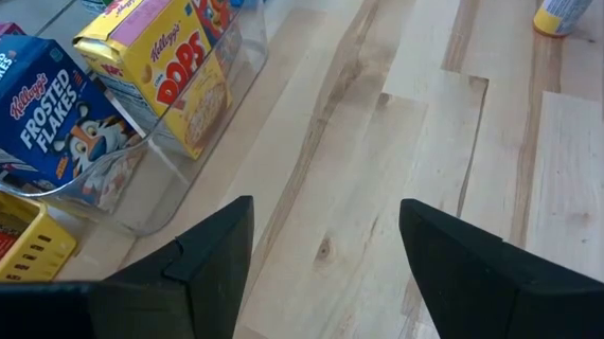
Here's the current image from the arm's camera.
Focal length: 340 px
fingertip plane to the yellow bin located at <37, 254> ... 10cm
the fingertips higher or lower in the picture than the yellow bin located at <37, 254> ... higher
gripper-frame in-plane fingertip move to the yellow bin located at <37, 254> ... 19cm left; 9cm down
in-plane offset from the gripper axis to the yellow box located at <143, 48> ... 11cm left; 4cm up
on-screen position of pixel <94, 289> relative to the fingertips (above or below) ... below
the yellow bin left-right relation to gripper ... left
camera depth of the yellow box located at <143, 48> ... 21cm
